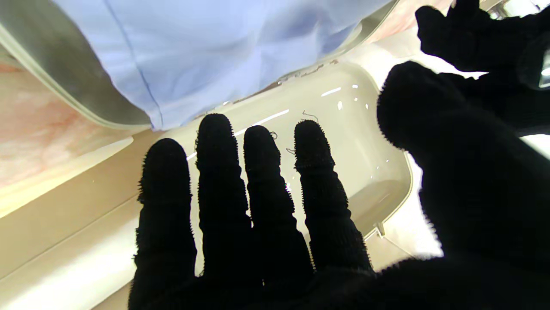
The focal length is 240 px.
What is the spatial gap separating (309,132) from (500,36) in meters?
0.142

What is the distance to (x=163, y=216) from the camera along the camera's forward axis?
8.8 cm

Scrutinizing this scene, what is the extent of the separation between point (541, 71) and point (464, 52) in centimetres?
4.1

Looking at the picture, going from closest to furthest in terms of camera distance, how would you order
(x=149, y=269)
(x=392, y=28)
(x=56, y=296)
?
1. (x=149, y=269)
2. (x=56, y=296)
3. (x=392, y=28)

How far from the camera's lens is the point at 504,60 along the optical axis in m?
0.144

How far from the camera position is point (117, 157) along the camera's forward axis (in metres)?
0.300

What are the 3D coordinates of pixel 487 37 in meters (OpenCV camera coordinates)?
(0.135, -0.075, 0.148)

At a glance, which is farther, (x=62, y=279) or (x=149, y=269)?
(x=62, y=279)

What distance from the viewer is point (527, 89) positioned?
13.8 cm

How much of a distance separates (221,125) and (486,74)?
0.175 meters

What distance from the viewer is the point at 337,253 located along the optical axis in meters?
0.088

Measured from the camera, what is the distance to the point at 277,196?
0.100 m

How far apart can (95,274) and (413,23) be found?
688mm

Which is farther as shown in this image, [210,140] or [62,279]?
[62,279]

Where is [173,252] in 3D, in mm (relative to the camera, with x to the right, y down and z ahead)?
(-36, 34, 82)

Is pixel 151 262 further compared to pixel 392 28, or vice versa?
pixel 392 28

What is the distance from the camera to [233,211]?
0.091 meters

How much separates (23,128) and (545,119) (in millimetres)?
390

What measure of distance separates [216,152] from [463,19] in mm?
177

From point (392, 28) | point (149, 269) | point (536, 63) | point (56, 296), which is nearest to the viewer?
point (149, 269)

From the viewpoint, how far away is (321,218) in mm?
98

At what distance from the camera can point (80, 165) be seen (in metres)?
0.286

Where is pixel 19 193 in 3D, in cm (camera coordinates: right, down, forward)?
(-29.1, 4.4, 26.0)
